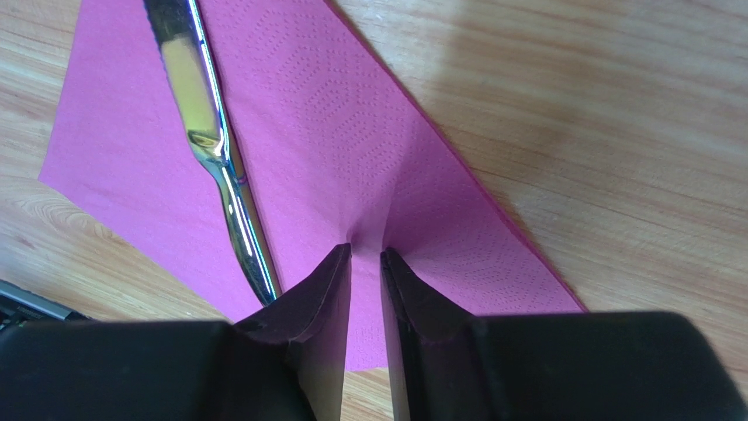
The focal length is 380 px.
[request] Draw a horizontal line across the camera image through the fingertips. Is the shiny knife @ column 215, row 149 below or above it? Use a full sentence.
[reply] The shiny knife @ column 215, row 149 appears above the fingertips in the camera image.
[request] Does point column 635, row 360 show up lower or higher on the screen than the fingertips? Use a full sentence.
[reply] In the photo, point column 635, row 360 appears lower than the fingertips.
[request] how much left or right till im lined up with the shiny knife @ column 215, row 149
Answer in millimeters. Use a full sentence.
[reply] The lateral move that lines the hand up with the shiny knife @ column 215, row 149 is 55 mm left.
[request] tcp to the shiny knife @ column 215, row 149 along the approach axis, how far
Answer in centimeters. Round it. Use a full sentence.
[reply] Counting only the direction the gripper points, the shiny knife @ column 215, row 149 is ahead of the jaw tips by 2 cm.
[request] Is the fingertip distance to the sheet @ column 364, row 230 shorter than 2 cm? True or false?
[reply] True
